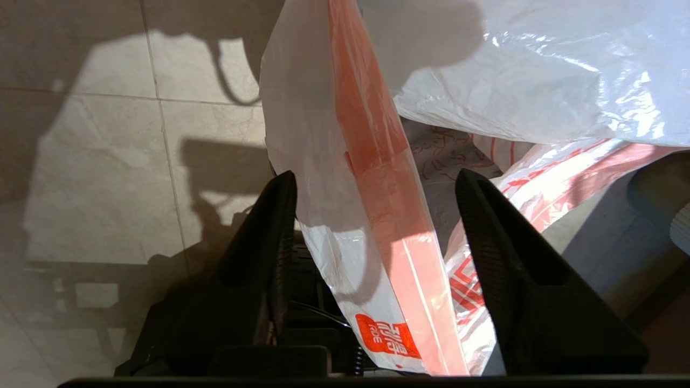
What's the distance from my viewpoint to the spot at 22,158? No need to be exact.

46 centimeters

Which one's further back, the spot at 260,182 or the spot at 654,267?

the spot at 654,267

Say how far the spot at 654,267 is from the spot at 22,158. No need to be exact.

130 centimeters

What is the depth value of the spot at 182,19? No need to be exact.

39 centimeters

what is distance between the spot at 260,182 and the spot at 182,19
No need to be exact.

23 centimeters

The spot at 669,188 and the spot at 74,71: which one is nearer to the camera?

the spot at 74,71

